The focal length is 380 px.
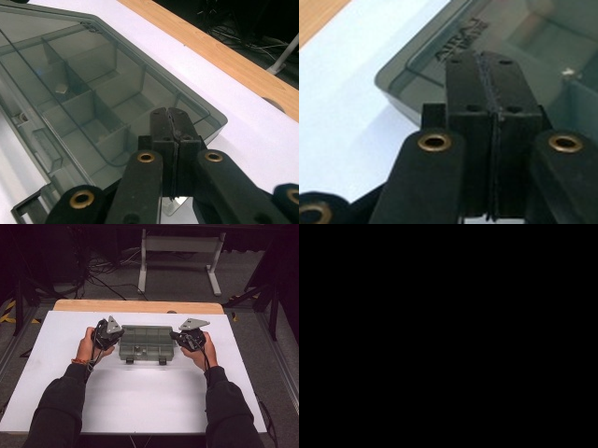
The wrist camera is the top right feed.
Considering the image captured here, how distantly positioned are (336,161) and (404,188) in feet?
0.534

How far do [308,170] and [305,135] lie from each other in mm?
25

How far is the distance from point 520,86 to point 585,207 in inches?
1.68

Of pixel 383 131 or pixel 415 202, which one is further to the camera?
pixel 383 131

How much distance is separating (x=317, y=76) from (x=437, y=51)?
10.8cm

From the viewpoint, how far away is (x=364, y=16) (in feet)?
0.884

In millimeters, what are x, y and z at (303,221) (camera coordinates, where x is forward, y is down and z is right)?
(62, 17, -23)

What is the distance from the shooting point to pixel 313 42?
0.892 ft

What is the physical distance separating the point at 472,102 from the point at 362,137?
0.142 m

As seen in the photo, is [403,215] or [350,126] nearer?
[403,215]

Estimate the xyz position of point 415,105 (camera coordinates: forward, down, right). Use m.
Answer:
(0.174, -0.003, -0.015)

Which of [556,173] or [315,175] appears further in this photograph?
[315,175]

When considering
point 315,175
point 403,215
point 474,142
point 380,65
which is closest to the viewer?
point 403,215

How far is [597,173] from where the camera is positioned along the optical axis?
0.225ft

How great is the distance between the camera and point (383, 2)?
27.1cm

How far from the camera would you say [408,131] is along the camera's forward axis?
0.212 m

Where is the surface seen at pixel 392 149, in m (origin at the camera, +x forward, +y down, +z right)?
(0.210, 0.021, -0.031)

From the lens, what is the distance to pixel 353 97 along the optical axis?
0.237m

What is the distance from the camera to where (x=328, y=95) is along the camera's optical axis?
0.802 ft

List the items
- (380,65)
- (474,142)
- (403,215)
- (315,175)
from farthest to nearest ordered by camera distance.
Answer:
(380,65) → (315,175) → (474,142) → (403,215)

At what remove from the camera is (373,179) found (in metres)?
0.205

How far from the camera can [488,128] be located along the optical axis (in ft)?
0.283

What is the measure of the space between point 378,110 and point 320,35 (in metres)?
0.088
